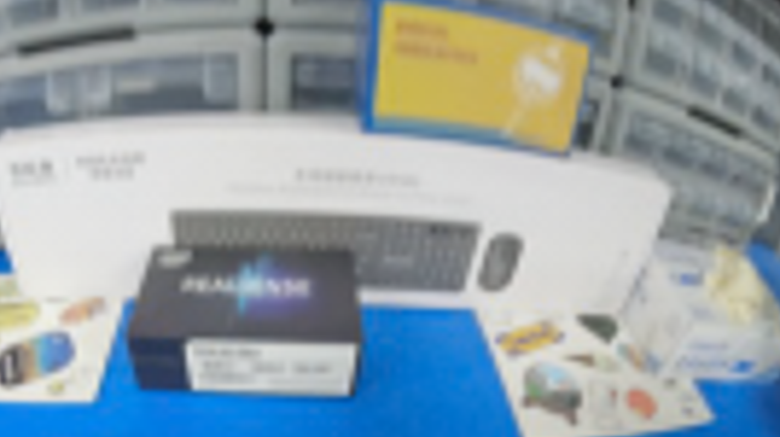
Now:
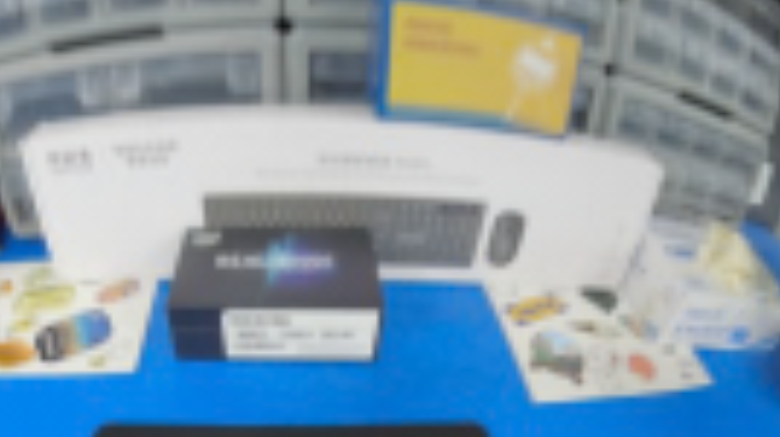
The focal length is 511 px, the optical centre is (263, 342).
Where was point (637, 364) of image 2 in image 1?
[636, 399]
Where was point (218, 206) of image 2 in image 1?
[187, 224]
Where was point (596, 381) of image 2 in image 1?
[592, 419]
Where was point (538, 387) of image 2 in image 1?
[530, 426]
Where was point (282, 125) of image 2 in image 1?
[258, 136]
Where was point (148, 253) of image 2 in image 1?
[113, 271]
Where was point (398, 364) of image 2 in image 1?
[379, 399]
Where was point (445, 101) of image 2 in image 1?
[438, 113]
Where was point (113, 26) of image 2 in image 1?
[83, 27]
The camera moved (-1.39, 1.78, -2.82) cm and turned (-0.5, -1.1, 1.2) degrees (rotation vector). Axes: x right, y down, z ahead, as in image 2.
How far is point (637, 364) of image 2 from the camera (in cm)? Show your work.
In image 1: (636, 399)
Lens distortion: too large to triangulate
Estimated depth ~ 34.7 cm
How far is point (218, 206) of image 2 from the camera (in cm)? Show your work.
In image 1: (187, 224)
Lens distortion: small
Corrected for the turn = (187, 224) rotated by (0.5, 1.1, -1.2) degrees = (194, 221)
Disparity in x = 194 - 218 = -24 px
Pixels from centre = 194 - 263 = -69 px
Depth = (focal length * move right - pixels from centre * move ahead) / disparity = (511 * (-1.39) - (-69) * (-2.82)) / (-24) = (-710.29 - 194.58) / (-24) = -904.87 / (-24) = 37.7 cm
